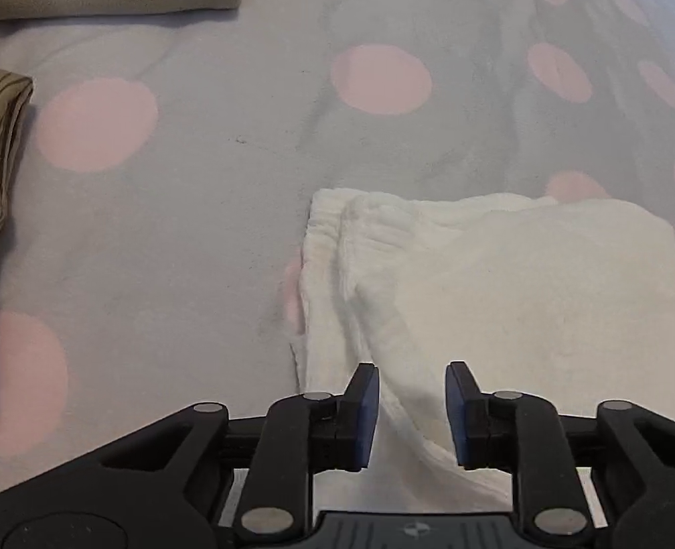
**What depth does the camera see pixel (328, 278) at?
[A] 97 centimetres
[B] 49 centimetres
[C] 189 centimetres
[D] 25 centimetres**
D

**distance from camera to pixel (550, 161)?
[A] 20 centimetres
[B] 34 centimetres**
B

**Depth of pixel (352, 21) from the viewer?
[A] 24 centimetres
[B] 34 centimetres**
B

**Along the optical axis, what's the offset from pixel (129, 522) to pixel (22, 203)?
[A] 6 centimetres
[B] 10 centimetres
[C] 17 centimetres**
C

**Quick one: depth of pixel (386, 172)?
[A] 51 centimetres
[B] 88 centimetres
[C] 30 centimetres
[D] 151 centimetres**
C

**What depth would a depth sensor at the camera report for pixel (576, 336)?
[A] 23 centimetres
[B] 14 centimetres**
A

